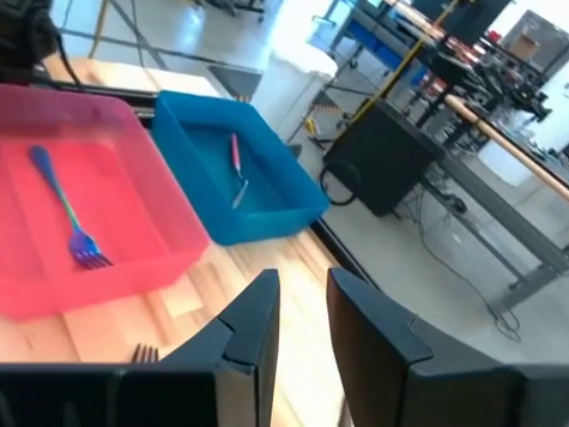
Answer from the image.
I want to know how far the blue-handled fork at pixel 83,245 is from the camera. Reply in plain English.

The camera is separated from the blue-handled fork at pixel 83,245 by 1.3 feet.

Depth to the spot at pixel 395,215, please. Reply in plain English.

Seen from the camera, the spot at pixel 395,215 lies at a depth of 9.3 feet.

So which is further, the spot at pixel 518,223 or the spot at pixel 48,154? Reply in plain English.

Between the spot at pixel 48,154 and the spot at pixel 518,223, the one that lies farther from the camera is the spot at pixel 518,223.

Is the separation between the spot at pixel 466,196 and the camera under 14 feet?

yes

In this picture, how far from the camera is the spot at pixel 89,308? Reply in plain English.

From the viewpoint of this photo, the spot at pixel 89,308 is 1.1 feet away.

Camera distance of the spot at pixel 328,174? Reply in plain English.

The picture puts the spot at pixel 328,174 at a depth of 8.8 feet.

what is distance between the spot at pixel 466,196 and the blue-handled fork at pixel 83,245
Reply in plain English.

The direct distance between the spot at pixel 466,196 and the blue-handled fork at pixel 83,245 works out to 9.9 feet.

